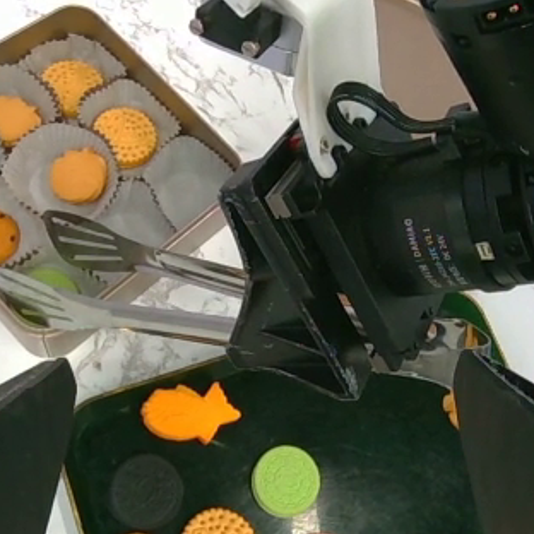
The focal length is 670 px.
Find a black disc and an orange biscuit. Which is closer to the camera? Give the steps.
Black disc: pixel (146, 488), depth ≈ 41.2 cm
Orange biscuit: pixel (130, 134), depth ≈ 49.6 cm
Compare the depths: 41.2 < 49.6
Closer to the camera: black disc
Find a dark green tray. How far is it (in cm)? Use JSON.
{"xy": [385, 450], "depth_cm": 46.6}
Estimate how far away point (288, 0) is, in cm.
20.2
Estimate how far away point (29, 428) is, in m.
0.123
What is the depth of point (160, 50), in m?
0.544
